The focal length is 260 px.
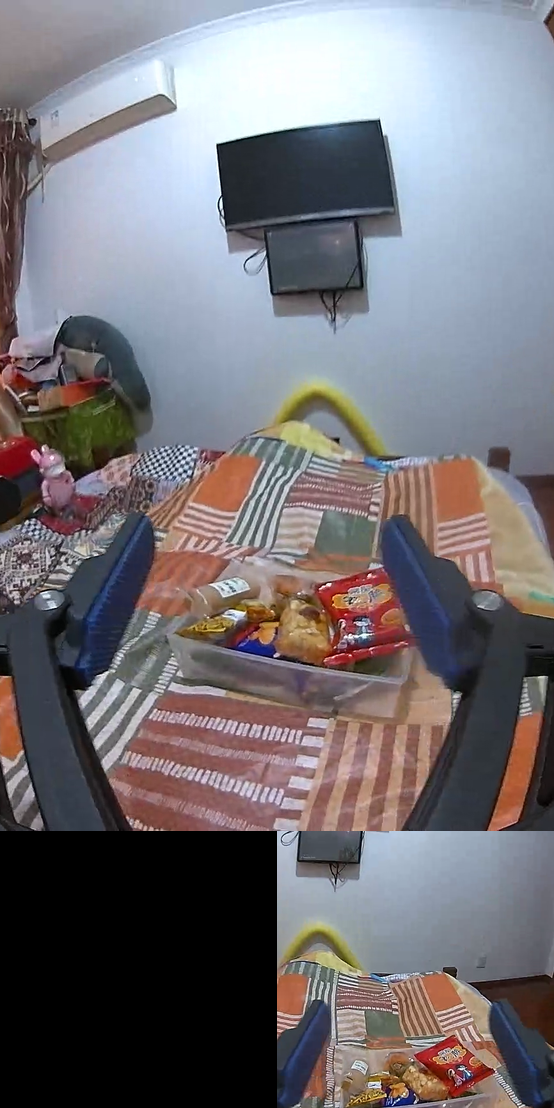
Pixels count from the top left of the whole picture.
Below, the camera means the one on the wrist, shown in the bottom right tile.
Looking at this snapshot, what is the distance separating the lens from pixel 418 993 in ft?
3.082

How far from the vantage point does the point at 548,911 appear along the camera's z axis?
7.224 feet

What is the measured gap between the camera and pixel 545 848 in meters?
1.945

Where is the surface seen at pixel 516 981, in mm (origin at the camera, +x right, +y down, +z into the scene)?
(963, 136, 2384)

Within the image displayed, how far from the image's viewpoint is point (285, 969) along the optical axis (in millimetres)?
885

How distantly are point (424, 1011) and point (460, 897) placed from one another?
124.3 centimetres

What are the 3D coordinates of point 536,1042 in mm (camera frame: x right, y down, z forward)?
(51, 32, 100)

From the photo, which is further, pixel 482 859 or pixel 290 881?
pixel 482 859

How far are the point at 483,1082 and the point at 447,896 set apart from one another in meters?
1.544

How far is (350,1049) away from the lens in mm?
588

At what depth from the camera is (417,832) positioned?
1589mm

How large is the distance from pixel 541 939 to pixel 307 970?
2139 millimetres

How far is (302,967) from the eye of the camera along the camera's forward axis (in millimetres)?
908

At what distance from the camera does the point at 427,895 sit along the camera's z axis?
1.785 metres

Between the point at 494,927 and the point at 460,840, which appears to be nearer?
the point at 460,840

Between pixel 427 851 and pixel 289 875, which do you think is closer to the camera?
pixel 289 875

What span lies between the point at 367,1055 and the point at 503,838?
188.7 cm

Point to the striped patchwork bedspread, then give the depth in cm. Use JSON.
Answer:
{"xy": [367, 1005], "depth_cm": 80.9}
